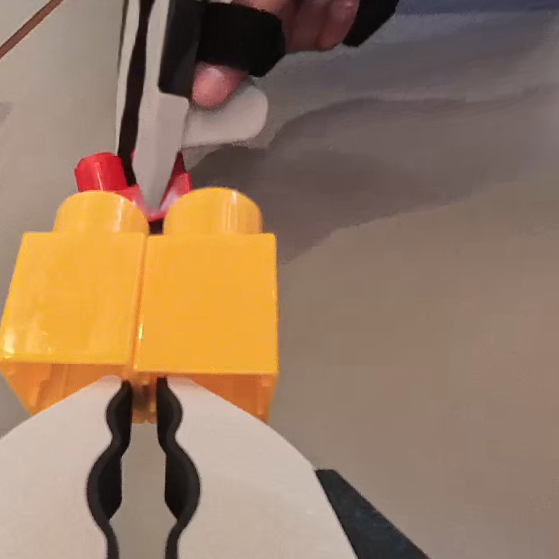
Operator: Which has the larger depth value, the yellow block at (135, 305) or the surface at (33, 459)?
Robot: The yellow block at (135, 305).
Operator: Which has the larger depth value, the grey table at (516, 404) or the small red block at (101, 173)?
Robot: The small red block.
Operator: Which has the larger depth value, the surface at (400, 40) or the surface at (36, 466)?
Robot: The surface at (400, 40).
Operator: Which has the larger depth value, the surface at (548, 198) or the surface at (183, 24)?
Robot: The surface at (548, 198).
Operator: Estimate how far the grey table at (516, 404) lies from the yellow block at (135, 305) in the physical scene.
Robot: 0.159 meters.
